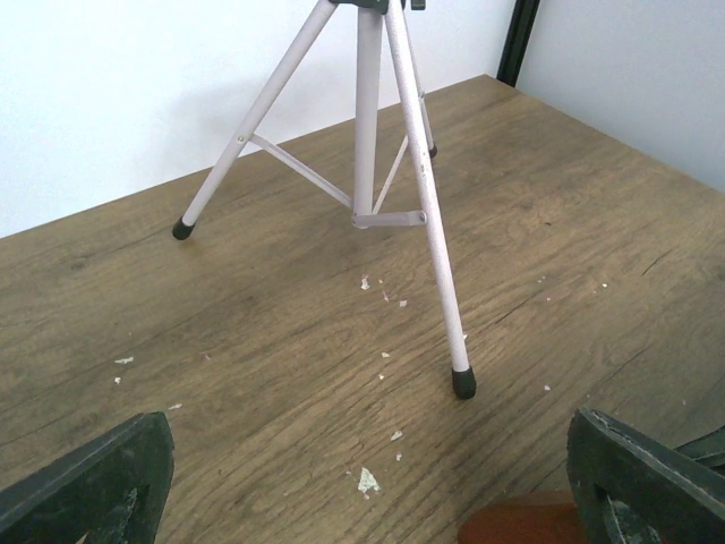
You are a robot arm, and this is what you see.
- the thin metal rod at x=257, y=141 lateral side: Left.
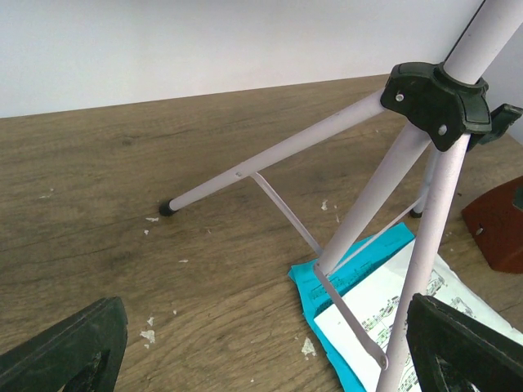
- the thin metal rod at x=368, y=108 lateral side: Right.
